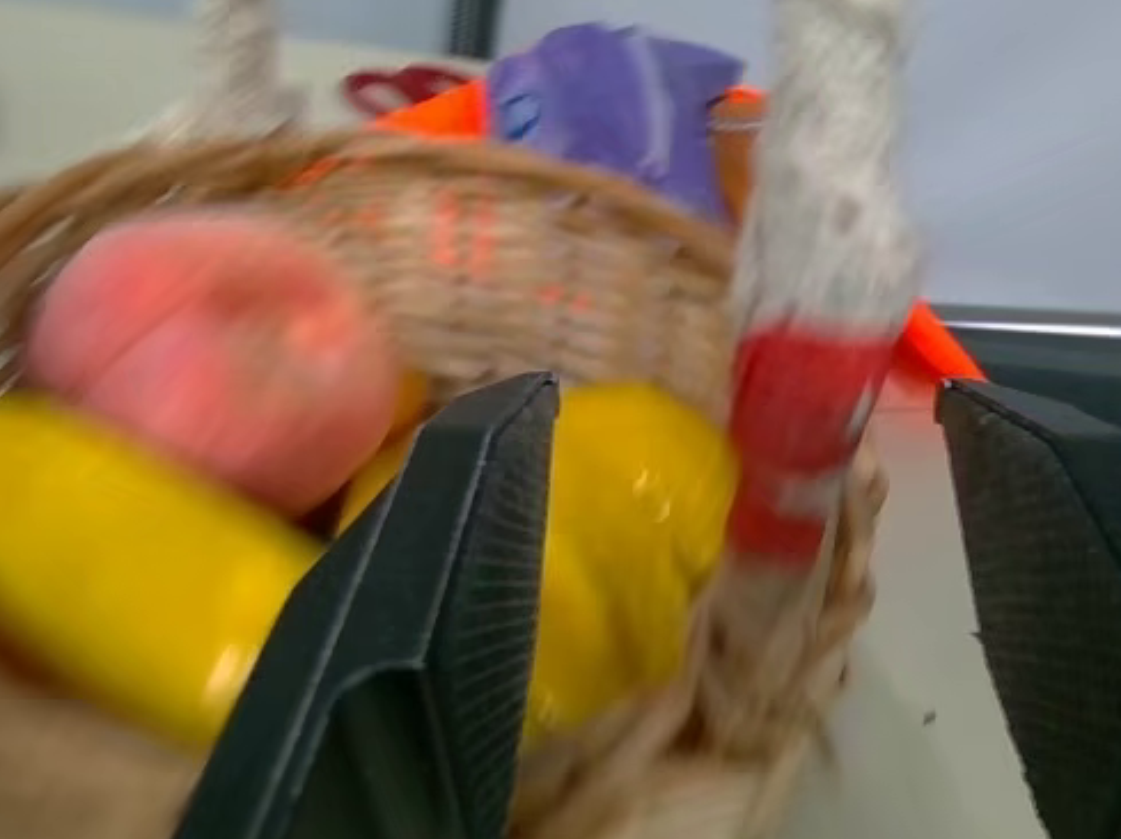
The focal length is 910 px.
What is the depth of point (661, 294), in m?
0.273
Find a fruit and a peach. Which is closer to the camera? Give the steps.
Fruit: at (122, 569), depth: about 14.8 cm
Peach: at (207, 333), depth: about 18.0 cm
Comparison: 14.8 < 18.0
Answer: fruit
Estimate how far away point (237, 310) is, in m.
0.185
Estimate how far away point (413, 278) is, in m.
0.258
